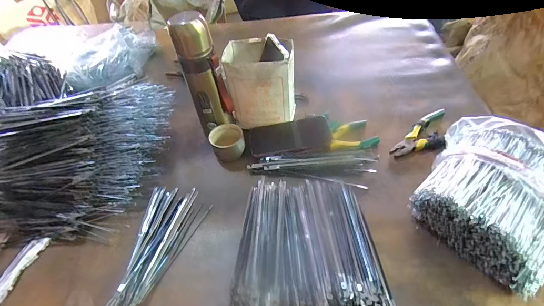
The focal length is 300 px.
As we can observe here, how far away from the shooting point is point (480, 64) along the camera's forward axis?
98.9cm

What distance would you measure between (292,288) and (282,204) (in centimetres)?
13.1

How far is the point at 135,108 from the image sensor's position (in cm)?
58.6

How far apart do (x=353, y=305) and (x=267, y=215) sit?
17.0 centimetres

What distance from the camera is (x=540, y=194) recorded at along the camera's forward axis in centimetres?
38.2

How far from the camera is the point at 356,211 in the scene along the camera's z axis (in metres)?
0.47

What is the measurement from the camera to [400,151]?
545 mm

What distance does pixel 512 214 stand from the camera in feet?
1.20

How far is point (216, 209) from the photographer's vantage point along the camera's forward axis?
0.51m

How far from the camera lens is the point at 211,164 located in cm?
58.4

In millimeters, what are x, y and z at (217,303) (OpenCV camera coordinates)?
(-74, 205, 408)

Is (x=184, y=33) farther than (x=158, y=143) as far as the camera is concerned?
No

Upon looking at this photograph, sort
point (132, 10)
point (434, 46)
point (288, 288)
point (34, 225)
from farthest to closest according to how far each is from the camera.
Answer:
point (132, 10)
point (434, 46)
point (34, 225)
point (288, 288)

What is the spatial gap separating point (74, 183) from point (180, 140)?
20.4 cm

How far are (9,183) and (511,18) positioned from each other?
4.188 ft

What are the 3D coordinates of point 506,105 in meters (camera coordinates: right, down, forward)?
(0.753, -0.151, 0.960)

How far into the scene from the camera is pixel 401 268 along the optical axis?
0.42 meters

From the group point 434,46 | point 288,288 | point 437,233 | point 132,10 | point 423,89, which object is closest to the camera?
point 288,288

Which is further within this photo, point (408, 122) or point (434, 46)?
point (434, 46)

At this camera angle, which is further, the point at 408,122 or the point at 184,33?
the point at 408,122

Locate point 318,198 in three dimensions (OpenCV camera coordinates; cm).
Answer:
(7.5, 7.3, 48.0)

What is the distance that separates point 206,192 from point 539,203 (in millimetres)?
481

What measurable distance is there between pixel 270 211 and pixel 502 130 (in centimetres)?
37.0
